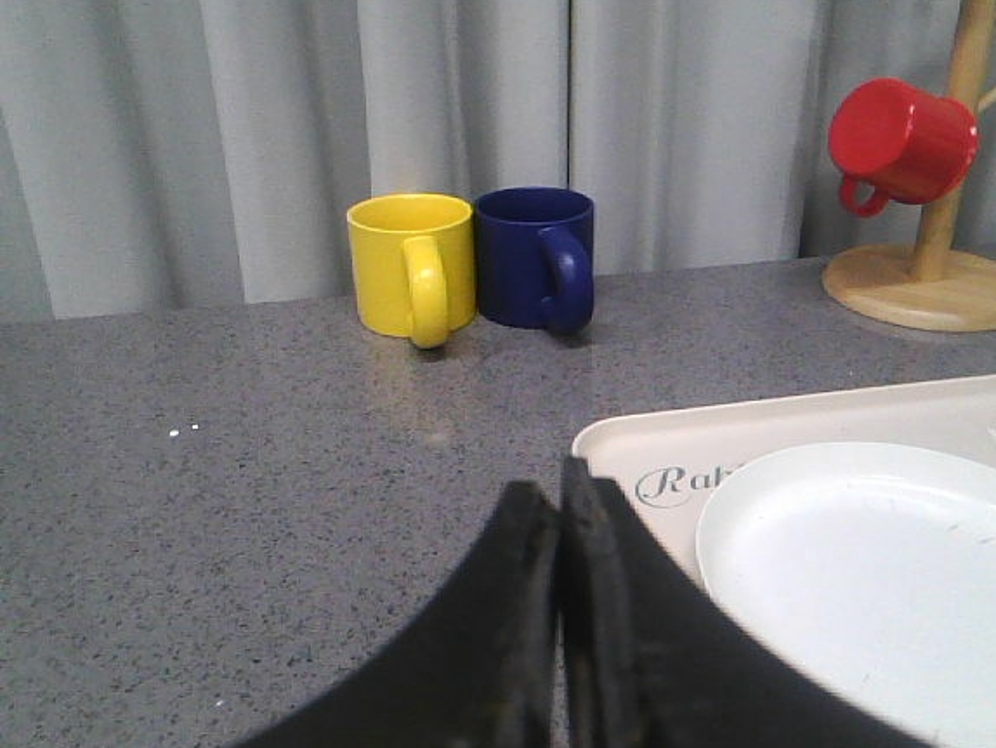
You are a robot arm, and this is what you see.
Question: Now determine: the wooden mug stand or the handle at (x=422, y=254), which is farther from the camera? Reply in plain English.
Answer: Farther: the wooden mug stand

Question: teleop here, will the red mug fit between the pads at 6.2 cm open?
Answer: no

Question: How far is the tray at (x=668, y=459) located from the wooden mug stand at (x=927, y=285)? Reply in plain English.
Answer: 30.5 cm

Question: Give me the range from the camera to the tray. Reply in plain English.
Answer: The depth is 46.4 cm.

